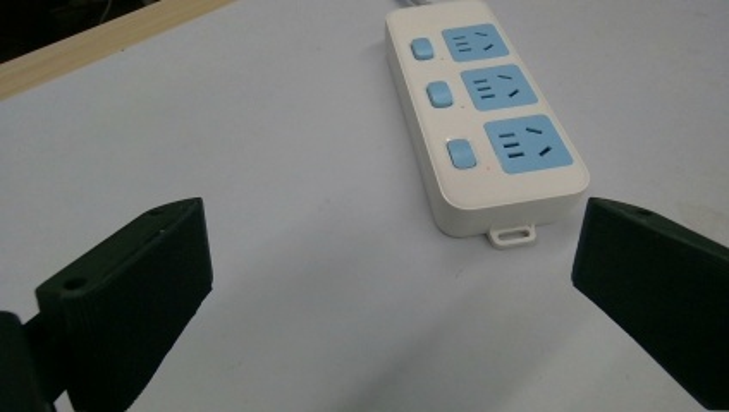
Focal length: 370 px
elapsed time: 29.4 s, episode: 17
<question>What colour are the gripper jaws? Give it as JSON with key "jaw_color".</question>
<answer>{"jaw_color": "black"}</answer>
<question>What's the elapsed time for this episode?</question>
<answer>29.4 s</answer>
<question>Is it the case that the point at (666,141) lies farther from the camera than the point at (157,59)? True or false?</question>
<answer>false</answer>
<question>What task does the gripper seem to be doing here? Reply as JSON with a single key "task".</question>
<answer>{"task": "approaching an object on the table with the jaws open, possibly to grasp or operate it"}</answer>
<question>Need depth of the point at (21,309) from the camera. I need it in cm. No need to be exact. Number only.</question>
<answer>18</answer>
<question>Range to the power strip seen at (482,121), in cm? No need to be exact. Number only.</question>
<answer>19</answer>
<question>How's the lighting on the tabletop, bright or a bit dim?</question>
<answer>A bit dim, with soft shadows</answer>
